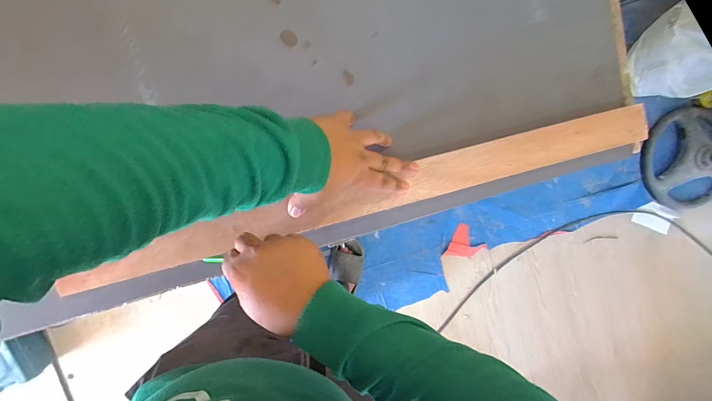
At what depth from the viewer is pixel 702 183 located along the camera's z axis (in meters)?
1.346

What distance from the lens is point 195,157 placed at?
18.9cm

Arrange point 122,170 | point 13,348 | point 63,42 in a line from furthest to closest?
point 13,348, point 63,42, point 122,170

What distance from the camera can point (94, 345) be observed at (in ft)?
3.826

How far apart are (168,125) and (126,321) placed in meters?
1.285

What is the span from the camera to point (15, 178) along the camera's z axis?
0.125 metres

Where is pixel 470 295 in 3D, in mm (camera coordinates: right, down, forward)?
(456, 381, 1334)

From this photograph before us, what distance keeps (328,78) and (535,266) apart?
1290 millimetres

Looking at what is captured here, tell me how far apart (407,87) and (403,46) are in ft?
0.170

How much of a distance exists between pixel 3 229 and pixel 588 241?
5.625 ft

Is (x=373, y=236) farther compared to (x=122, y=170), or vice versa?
(x=373, y=236)

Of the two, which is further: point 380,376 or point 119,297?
point 119,297

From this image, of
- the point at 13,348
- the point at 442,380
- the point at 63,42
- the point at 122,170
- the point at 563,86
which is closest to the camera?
the point at 122,170

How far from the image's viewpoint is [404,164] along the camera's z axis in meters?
0.414

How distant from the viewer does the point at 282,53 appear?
417 millimetres

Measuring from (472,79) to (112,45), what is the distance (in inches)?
17.89

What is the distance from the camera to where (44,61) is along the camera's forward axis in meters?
0.374

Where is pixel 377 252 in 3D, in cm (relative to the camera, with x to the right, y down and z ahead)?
(8.2, 19.6, 125.9)

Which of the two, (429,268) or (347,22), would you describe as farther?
(429,268)

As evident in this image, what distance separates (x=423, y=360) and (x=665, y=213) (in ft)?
5.861

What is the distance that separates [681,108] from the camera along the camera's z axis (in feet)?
4.406

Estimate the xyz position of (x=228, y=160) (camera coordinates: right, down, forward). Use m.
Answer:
(-0.080, -0.025, 0.211)

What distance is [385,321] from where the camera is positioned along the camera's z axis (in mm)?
288
